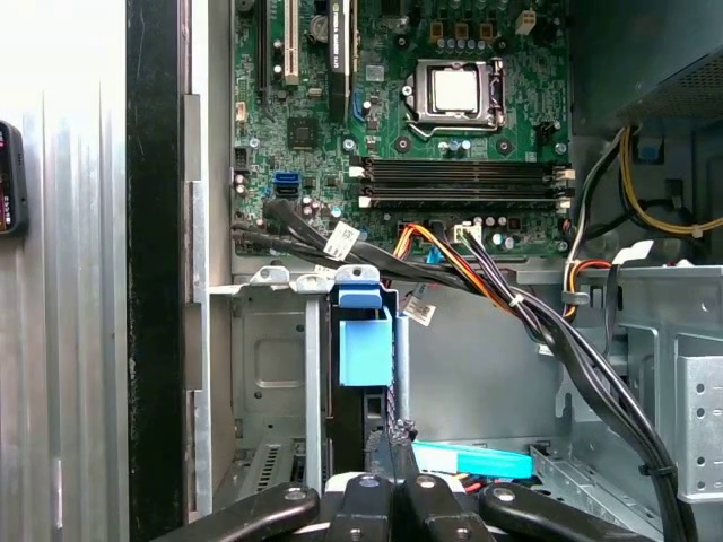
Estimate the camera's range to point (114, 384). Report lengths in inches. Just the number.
13
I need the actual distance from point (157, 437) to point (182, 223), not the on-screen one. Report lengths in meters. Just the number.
0.08
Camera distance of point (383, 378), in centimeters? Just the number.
18
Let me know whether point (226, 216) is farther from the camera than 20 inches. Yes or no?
no
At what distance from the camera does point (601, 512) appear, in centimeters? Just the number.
25
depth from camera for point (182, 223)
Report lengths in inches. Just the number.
6
